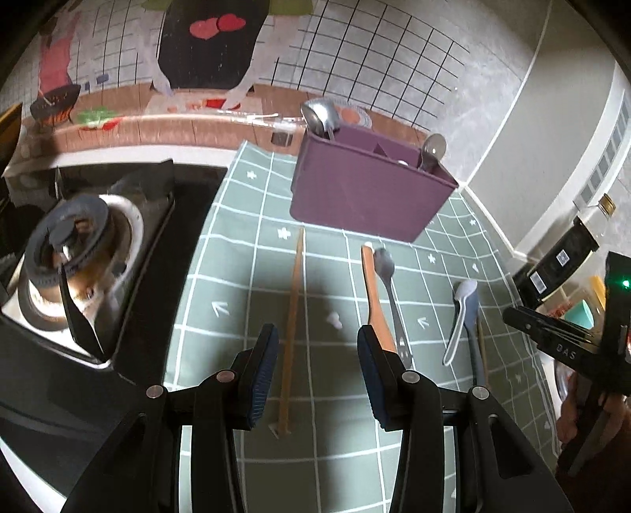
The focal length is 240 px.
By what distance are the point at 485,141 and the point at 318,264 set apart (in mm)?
439

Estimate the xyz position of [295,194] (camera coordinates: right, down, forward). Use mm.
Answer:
(-23, -80, 261)

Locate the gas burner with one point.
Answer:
(74, 241)

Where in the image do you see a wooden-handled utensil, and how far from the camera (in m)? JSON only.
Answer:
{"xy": [374, 300], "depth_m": 0.229}

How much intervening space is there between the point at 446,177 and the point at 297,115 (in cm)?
24.5

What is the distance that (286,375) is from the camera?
6.57 inches

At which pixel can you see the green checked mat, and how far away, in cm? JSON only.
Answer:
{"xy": [244, 244], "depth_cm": 23.1}

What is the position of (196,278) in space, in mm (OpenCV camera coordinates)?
(-104, 10, 191)

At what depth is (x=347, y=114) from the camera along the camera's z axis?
336 mm

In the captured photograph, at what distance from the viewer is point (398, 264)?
0.922 ft

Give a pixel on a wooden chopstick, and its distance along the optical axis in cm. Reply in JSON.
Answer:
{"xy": [292, 315], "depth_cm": 20.2}

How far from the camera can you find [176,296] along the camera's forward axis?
17.6cm

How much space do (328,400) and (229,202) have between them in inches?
8.88

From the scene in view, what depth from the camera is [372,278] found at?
0.805 feet

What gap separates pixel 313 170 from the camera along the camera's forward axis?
0.747ft

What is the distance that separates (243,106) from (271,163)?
0.111 meters

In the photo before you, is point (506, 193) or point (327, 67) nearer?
point (327, 67)

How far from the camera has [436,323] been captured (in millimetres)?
240

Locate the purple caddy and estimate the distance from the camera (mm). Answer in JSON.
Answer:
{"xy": [362, 197], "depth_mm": 255}

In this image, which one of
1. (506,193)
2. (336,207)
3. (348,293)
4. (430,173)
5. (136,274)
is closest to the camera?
(136,274)

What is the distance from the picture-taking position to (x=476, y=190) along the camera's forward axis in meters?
0.412

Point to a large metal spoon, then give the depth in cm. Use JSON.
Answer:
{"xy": [322, 114], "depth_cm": 24.1}
